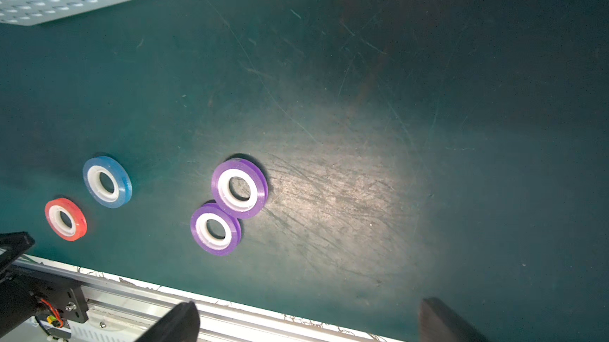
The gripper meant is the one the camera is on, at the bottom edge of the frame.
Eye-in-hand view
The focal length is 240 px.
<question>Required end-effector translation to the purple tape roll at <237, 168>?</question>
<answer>Estimate: 60 mm left, 8 mm up and 133 mm forward.</answer>
